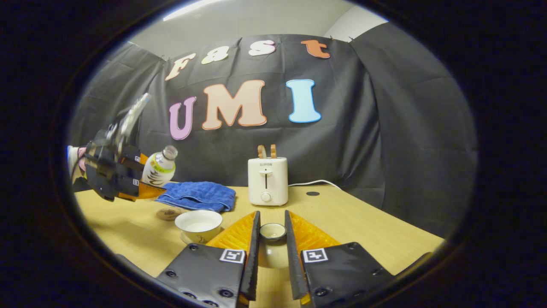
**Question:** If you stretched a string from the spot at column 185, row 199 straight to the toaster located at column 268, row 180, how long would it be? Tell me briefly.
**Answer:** About 0.306 m.

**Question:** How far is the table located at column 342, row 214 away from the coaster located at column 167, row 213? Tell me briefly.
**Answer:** roughly 0.516 m

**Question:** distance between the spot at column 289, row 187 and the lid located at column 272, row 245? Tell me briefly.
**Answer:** Straight line: 0.658 m.

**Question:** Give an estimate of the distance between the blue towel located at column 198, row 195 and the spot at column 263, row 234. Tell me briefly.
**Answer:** 0.400 m

